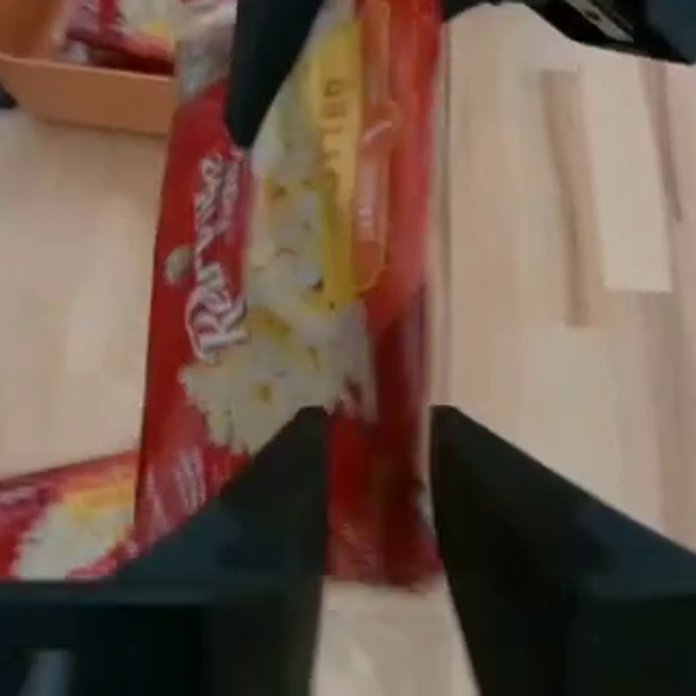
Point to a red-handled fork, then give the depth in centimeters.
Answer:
Not in the image.
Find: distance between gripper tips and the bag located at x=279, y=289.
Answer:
4.0 centimeters.
